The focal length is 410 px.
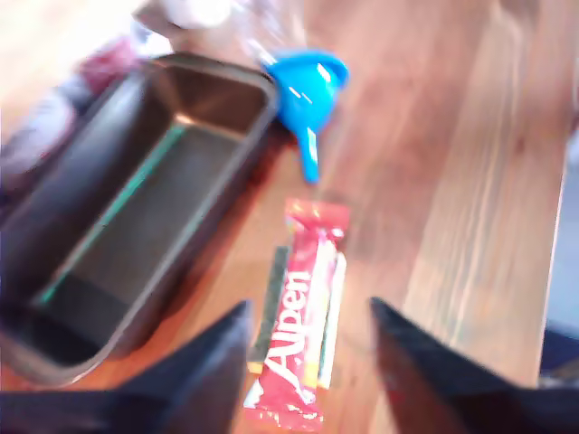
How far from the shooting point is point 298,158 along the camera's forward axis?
38.5 cm

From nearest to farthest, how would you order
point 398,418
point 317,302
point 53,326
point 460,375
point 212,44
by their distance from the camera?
point 460,375, point 398,418, point 317,302, point 53,326, point 212,44

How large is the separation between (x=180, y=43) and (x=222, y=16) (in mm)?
67

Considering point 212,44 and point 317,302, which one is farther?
point 212,44

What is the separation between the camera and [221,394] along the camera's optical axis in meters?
0.101

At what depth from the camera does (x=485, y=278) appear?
301 mm

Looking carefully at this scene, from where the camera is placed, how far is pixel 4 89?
0.297 meters

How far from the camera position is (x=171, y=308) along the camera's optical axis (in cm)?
33.0

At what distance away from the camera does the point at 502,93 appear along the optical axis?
1.268 feet

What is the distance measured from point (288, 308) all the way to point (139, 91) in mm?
273

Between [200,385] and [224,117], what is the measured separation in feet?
1.155

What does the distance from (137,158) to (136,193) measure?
43mm

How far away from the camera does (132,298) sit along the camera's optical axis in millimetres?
341

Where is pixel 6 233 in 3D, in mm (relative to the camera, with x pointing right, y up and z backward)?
(-249, -7, -350)

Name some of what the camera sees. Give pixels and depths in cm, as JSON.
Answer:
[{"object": "snack bar", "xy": [299, 297], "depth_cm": 26.5}]

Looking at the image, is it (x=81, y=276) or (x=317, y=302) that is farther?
(x=81, y=276)

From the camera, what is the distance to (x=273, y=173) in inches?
15.03

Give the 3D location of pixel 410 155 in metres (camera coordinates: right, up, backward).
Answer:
(0.099, 0.063, -0.368)
